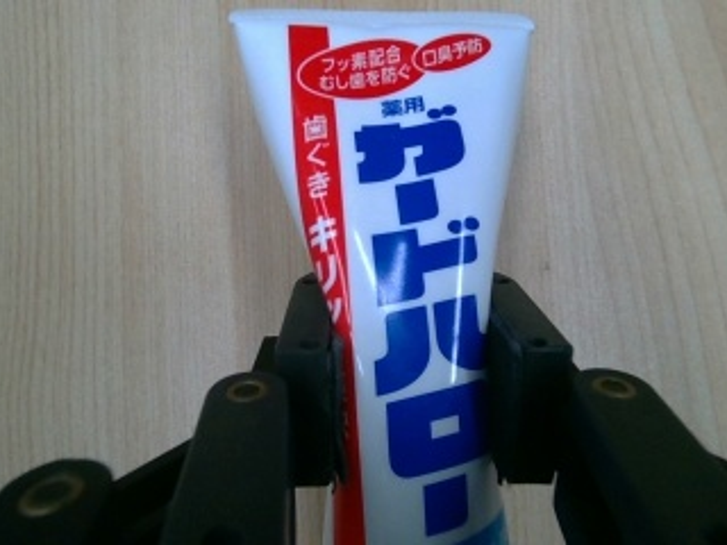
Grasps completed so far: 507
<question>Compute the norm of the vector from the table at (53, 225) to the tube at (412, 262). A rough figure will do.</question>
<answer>10 cm</answer>
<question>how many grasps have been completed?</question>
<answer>507 grasps have been completed so far.</answer>
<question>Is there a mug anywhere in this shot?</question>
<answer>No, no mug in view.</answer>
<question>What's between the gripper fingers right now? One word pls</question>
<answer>Toothpaste</answer>
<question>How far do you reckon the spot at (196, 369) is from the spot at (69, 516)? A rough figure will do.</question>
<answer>7 cm</answer>
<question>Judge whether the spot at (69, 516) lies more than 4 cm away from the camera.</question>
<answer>Yes</answer>
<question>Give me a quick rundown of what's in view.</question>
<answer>A white toothpaste tube with large blue Japanese lettering and a red stripe sits between two black gripper fingers. Behind it is a light wood-grain surface. Nothing else is around it.</answer>
